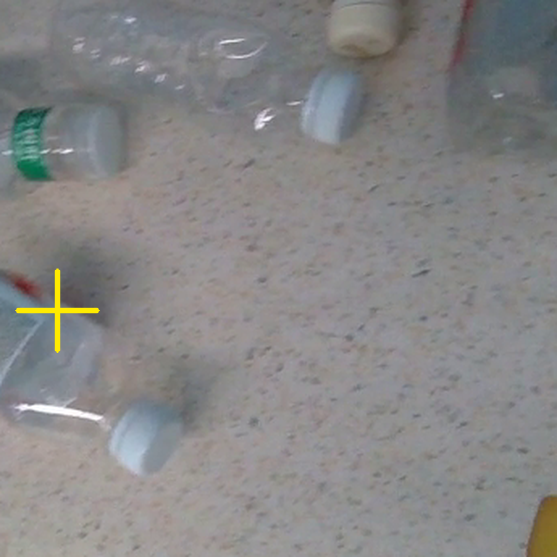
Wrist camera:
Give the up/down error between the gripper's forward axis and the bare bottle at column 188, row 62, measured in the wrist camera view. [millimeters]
To bring the jaws onto the bare bottle at column 188, row 62 vertically in the wrist view, the gripper should travel 40 millimetres up.
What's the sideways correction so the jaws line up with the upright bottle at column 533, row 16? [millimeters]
The left-right offset of the upright bottle at column 533, row 16 with respect to the end effector is 120 millimetres right.
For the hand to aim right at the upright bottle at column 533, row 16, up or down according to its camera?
In this camera frame, the fingers aim at the upright bottle at column 533, row 16 once they move up.
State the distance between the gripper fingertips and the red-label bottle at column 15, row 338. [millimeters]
Measured from the fingertips, the red-label bottle at column 15, row 338 is 213 millimetres away.
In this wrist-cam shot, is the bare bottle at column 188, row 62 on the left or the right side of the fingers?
Aligning the TCP with the bare bottle at column 188, row 62 requires a shift to the left.
